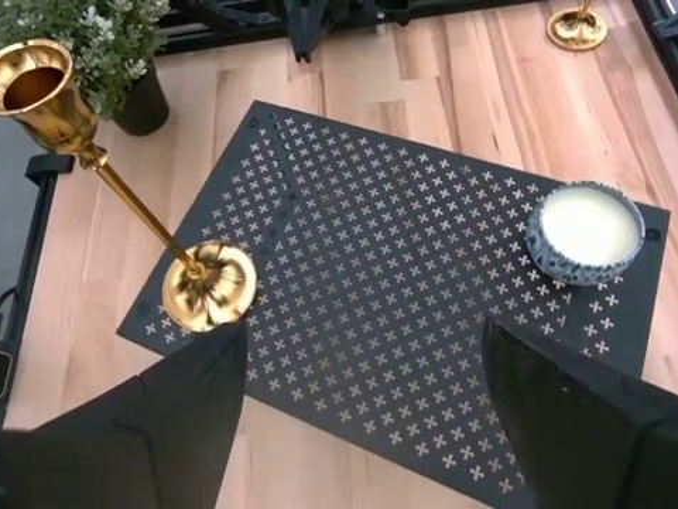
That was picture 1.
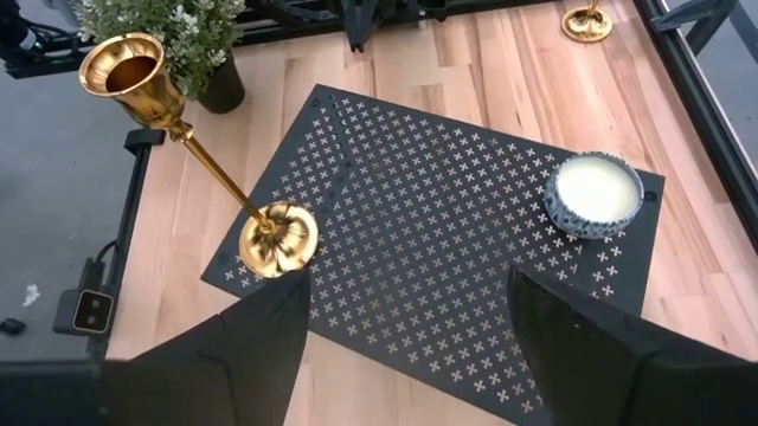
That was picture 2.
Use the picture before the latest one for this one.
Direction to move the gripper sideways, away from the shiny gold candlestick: right.
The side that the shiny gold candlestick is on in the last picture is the left.
